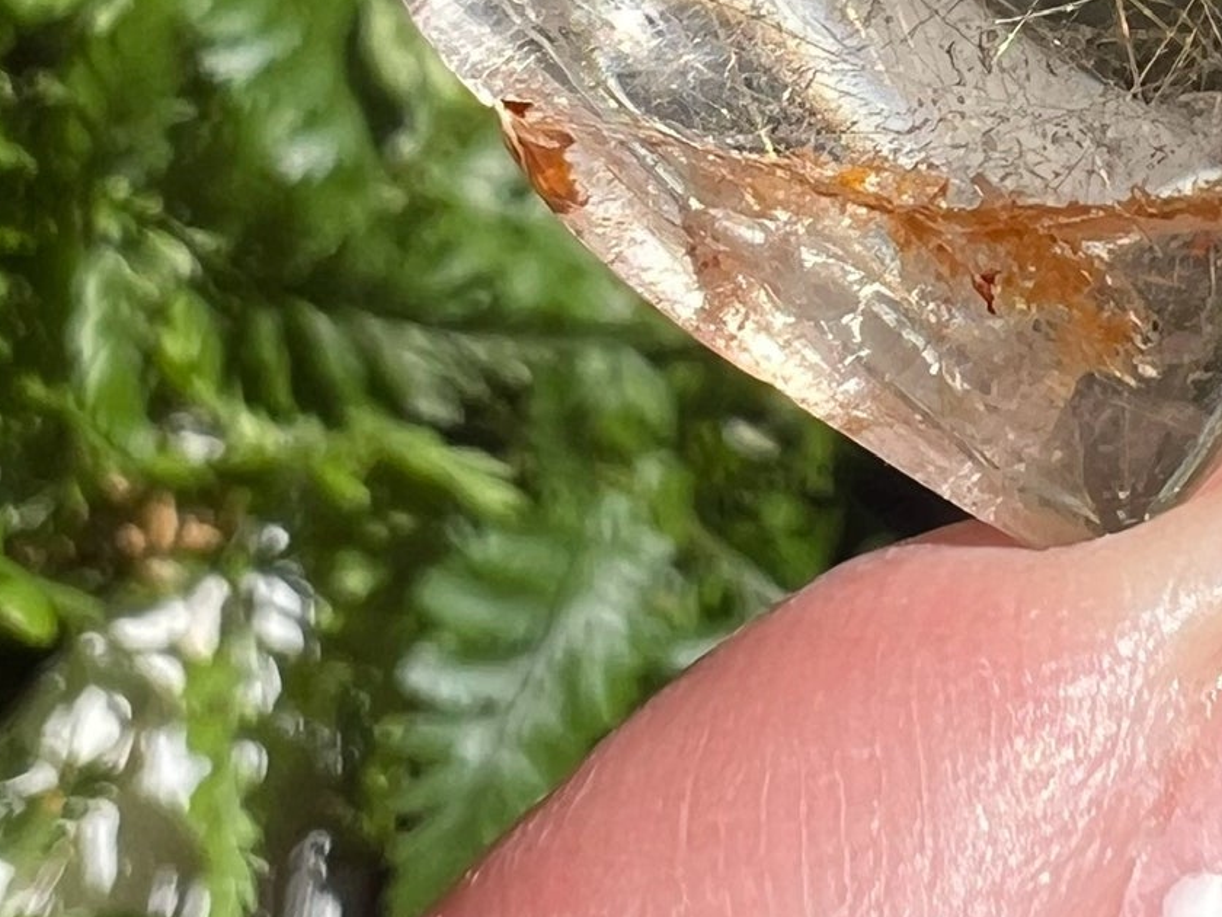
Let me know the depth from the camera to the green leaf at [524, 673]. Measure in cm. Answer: It's about 12.0 cm away.
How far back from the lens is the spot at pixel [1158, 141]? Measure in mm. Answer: 101 mm, roughly.
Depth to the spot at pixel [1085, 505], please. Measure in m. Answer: About 0.104 m.
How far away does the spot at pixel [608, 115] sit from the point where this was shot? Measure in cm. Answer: Depth: 10.2 cm.
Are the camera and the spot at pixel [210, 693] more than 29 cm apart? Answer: No
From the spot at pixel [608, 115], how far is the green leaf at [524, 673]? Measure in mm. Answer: Around 28 mm.
